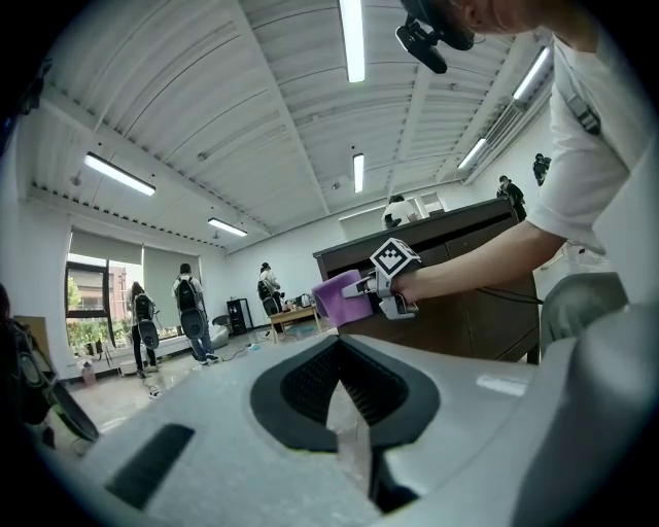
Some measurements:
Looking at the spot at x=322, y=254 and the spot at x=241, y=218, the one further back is the spot at x=241, y=218.
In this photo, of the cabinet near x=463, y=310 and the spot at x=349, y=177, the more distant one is the spot at x=349, y=177.
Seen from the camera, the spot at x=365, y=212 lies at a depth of 4.6 m.
